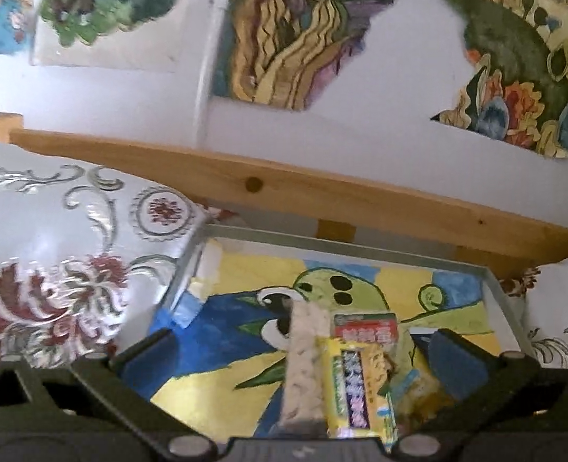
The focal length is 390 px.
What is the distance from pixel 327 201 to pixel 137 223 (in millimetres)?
220

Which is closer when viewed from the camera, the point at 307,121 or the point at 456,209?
the point at 456,209

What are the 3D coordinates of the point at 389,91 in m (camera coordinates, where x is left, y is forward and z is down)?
(-0.135, 0.473, -0.182)

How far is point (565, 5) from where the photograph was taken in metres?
0.39

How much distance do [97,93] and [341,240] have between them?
1.323ft

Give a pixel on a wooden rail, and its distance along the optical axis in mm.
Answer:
(249, 182), 461 mm

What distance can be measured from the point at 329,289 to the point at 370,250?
0.234 ft

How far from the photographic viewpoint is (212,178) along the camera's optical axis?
0.46 meters

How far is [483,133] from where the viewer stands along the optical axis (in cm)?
47.8

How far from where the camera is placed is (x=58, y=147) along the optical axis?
0.46m

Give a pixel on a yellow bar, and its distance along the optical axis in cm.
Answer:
(357, 391), 27.0 cm

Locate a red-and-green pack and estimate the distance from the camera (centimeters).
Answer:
(365, 328), 35.4 centimeters

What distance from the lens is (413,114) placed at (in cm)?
48.1

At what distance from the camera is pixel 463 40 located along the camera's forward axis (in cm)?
43.7

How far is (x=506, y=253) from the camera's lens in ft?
1.50

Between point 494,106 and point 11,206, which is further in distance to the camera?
point 494,106

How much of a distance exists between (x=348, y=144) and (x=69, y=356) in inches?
16.03

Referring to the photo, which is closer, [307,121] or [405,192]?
[405,192]

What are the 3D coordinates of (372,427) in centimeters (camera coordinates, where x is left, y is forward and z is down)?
(-6.1, 24.6, 13.8)

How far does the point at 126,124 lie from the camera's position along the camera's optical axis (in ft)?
1.68

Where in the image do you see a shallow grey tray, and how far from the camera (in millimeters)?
(355,243), 476 millimeters
